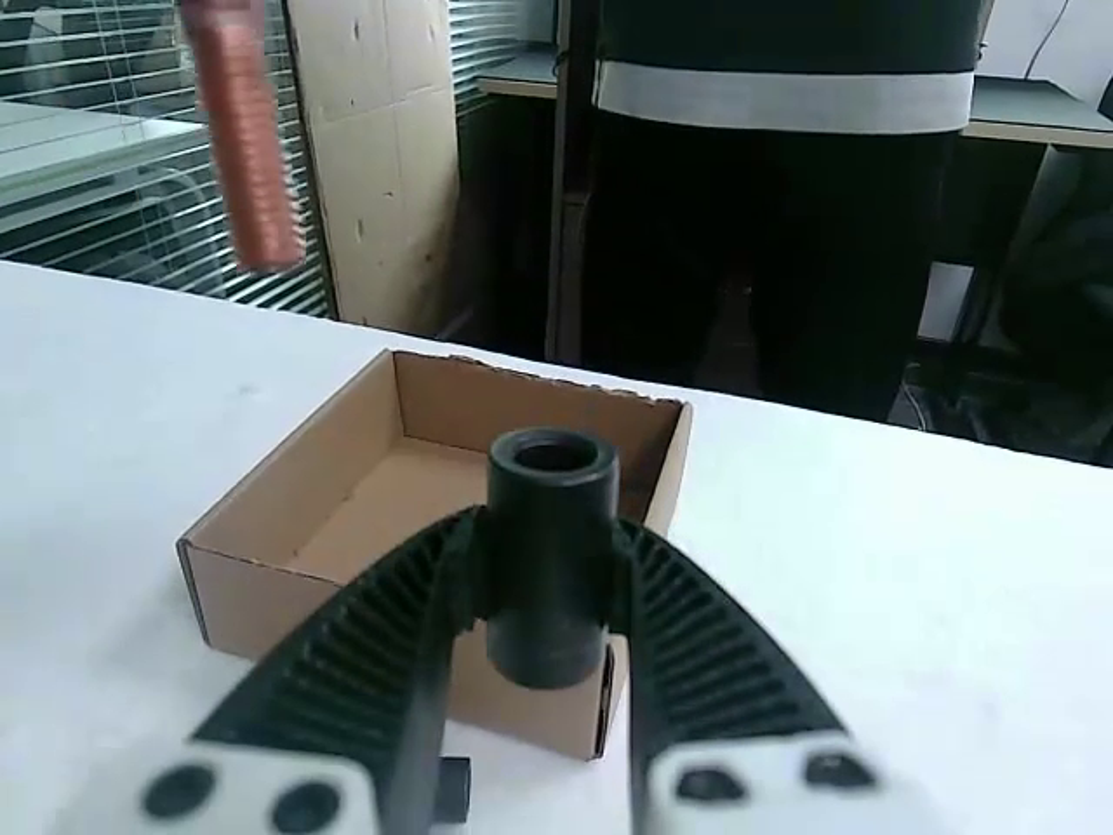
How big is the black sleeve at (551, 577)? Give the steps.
Actual size ≈ 4.4 cm
Edges: (550, 689), (554, 429)
Size in the image = √((554 − 550)² + (689 − 429)²) = 260 px
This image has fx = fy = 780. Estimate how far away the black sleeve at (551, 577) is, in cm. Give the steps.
Distance from the camera = focal length × actual size ÷ size in the image = 780 × 4.4 ÷ 260 = 13.2 cm
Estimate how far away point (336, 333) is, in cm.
52.1
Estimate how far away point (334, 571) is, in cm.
33.1
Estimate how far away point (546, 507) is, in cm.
12.0
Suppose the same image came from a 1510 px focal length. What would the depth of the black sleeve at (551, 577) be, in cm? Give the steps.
Distance from the camera = focal length × actual size ÷ size in the image = 1510 × 4.4 ÷ 260 = 25.6 cm
